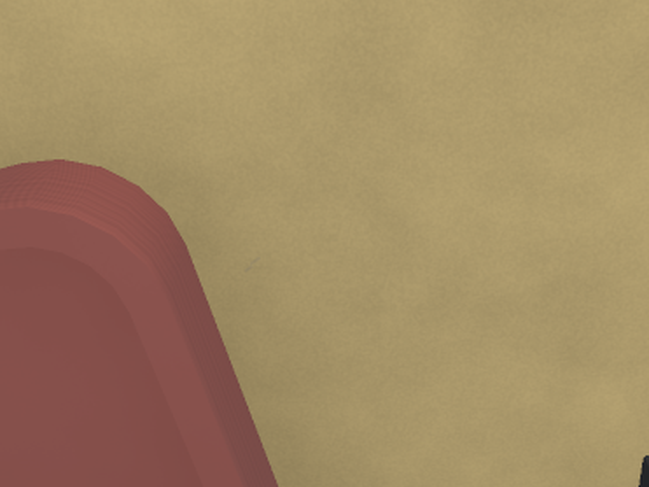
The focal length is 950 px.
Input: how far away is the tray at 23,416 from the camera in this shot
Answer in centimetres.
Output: 21.5 centimetres
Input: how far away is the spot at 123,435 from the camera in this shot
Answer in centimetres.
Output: 21.7 centimetres
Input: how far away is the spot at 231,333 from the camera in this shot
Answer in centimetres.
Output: 20.8 centimetres
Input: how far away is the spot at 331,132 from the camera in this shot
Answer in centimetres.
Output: 18.5 centimetres
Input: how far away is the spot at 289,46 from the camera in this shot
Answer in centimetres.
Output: 17.8 centimetres
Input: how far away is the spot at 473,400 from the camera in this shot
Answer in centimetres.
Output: 21.4 centimetres
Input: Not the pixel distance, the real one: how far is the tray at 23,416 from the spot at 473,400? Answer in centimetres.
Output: 10.2 centimetres
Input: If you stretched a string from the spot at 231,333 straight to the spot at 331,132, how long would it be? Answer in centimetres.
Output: 5.2 centimetres
